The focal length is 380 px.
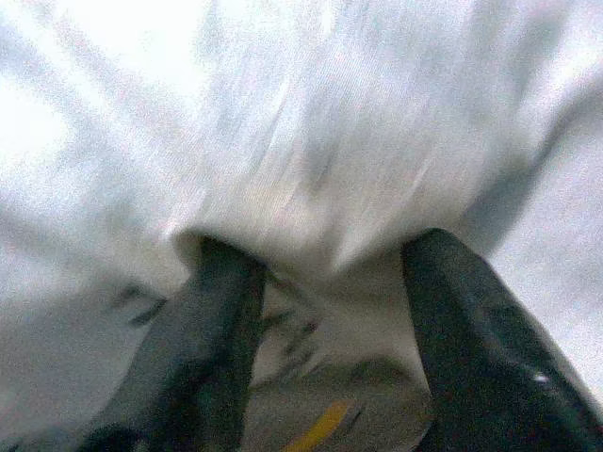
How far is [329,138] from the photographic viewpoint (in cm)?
7.3

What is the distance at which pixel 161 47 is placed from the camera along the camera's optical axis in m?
0.077

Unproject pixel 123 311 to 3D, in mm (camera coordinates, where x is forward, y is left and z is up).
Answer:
(98, 45, -22)

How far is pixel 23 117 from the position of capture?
80 millimetres

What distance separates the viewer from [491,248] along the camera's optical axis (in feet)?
0.352

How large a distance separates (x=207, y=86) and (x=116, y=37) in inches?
0.89

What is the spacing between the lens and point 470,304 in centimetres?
6.6

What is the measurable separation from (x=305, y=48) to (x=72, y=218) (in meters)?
0.059

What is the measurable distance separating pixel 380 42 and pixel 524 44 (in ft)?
0.135

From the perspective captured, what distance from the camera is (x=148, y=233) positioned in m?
0.077

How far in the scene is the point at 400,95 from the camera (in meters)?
0.076

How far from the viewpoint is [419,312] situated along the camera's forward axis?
0.085 metres

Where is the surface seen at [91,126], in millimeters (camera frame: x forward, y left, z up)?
(79, 43, 20)

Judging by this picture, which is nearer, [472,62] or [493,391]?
[493,391]

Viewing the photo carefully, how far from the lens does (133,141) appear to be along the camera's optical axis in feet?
0.254

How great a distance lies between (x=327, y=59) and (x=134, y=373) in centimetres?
6.5

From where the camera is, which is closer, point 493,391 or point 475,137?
point 493,391

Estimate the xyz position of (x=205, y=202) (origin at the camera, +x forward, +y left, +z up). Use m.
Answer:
(0.073, 0.018, 0.004)

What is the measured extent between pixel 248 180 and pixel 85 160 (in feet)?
0.116
